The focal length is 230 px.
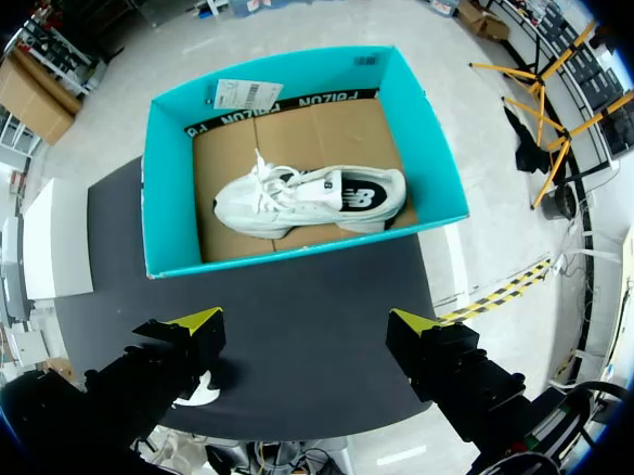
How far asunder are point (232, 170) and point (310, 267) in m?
0.225

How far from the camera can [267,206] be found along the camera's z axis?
302mm

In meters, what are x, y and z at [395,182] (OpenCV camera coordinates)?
(0.098, -0.068, 0.270)

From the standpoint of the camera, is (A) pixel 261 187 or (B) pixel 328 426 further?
(B) pixel 328 426

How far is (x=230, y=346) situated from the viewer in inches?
14.64

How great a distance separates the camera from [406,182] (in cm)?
37.7

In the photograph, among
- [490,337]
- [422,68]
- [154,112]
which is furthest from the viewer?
[422,68]

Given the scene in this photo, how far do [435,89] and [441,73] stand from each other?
0.242 m

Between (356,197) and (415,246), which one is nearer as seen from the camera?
(356,197)

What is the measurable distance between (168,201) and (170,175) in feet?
0.157

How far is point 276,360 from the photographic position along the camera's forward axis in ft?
1.210

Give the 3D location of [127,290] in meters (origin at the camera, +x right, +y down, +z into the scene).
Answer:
(-0.433, 0.126, 0.384)

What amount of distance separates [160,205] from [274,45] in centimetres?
173.0

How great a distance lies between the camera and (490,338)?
1085 mm

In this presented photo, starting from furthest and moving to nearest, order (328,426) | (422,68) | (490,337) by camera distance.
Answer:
(422,68) > (490,337) > (328,426)

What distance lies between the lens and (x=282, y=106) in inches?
15.00

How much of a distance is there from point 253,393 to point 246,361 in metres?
0.075

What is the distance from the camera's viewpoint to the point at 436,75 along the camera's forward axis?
122.8 cm

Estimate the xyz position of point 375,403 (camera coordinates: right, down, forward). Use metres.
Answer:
(0.120, 0.329, 0.357)

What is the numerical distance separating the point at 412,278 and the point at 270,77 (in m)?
0.411

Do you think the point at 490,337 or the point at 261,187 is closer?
the point at 261,187

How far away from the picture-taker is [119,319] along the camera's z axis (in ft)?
1.241

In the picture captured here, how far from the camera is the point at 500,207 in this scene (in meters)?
1.150
